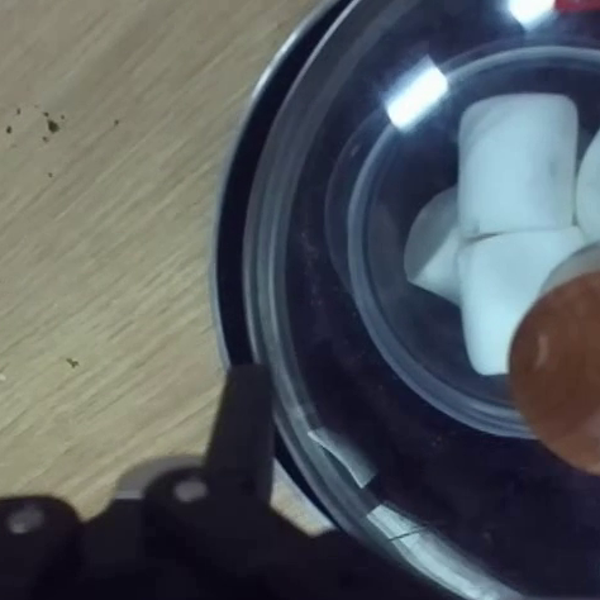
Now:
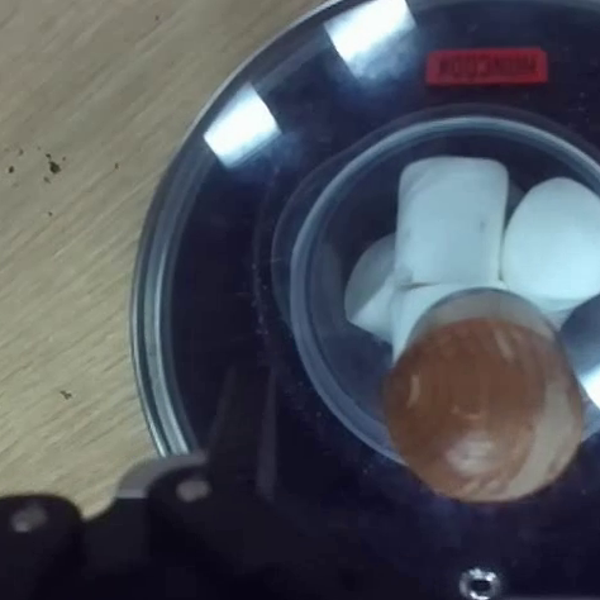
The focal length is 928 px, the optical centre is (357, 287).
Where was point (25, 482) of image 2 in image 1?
[35, 453]
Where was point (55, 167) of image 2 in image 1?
[53, 126]
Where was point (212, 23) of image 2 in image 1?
out of view
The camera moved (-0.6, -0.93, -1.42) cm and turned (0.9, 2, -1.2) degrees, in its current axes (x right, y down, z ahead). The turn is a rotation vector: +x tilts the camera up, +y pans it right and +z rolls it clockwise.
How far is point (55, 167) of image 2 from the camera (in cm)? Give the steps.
Same point in image 1: (53, 126)
Lens distortion: small
Without the rotation = (53, 126) rotated by (-0.9, -2, 1.2) degrees = (21, 132)
Shift in y = 132 - 167 = -35 px
Pixels from centre = 132 - 287 = -155 px
Depth = (focal length * move down - pixels from centre * move ahead) / shift = (928 * (-0.93) - (-155) * (-1.42)) / (-35) = (-863.04 - 220.1) / (-35) = -1083.14 / (-35) = 30.9 cm
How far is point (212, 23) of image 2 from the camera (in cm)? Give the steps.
Same point in image 1: out of view, so can't triangulate
Estimated depth ~ 29.2 cm
